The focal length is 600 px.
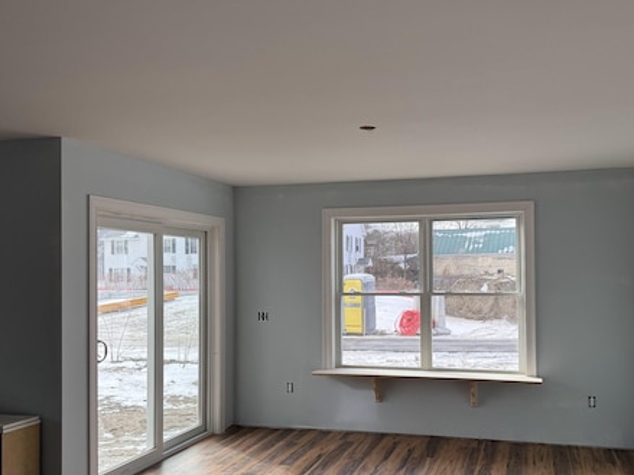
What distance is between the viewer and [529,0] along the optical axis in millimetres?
1901

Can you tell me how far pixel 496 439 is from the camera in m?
5.16

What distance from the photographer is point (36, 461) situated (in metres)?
3.90

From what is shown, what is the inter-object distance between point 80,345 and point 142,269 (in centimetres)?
90

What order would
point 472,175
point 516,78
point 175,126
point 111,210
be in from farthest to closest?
point 472,175 → point 111,210 → point 175,126 → point 516,78

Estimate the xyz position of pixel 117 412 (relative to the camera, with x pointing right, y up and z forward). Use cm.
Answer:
(-147, -130, 451)

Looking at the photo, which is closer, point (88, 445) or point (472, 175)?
point (88, 445)

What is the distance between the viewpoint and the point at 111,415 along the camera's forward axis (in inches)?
176

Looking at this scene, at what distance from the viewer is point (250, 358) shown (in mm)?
6021

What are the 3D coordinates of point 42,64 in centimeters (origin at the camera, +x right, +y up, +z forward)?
(-112, 71, 261)

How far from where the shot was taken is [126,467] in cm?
454

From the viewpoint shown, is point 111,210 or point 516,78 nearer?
point 516,78

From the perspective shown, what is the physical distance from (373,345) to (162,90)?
351 cm

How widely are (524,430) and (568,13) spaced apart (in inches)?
161

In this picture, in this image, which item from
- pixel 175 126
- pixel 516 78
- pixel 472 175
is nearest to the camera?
pixel 516 78

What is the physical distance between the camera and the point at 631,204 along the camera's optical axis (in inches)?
194

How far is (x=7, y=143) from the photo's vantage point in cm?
413

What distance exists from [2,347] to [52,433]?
675 millimetres

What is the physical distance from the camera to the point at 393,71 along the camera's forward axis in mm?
2612

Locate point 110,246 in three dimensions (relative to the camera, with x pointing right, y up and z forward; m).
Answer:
(-1.50, -0.07, 4.51)

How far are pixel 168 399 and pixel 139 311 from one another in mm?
907

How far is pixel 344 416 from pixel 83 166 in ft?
10.6

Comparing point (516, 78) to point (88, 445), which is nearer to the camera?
point (516, 78)
